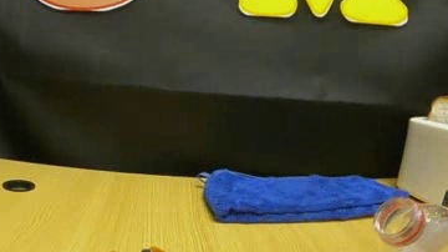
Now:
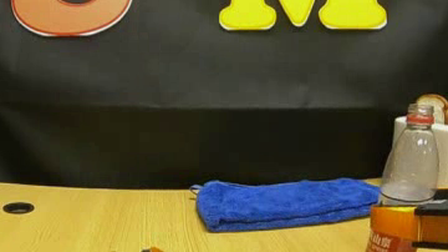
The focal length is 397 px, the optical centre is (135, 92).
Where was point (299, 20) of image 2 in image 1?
[320, 11]
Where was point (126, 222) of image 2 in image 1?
[130, 207]
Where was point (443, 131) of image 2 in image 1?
out of view
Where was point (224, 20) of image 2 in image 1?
[244, 5]
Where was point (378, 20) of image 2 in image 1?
[400, 17]
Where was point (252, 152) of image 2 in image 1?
[262, 142]
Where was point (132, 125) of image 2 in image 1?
[142, 107]
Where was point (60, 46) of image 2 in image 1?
[73, 21]
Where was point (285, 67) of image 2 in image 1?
[303, 58]
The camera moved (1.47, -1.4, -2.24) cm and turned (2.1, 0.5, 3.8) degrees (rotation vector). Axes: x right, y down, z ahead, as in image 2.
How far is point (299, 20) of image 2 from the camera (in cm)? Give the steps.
Same point in image 1: (320, 11)
Lens distortion: too large to triangulate
Depth by eye ≈ 70.4 cm
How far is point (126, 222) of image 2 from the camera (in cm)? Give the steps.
Same point in image 1: (130, 207)
Lens distortion: too large to triangulate
Depth by eye ≈ 56.9 cm
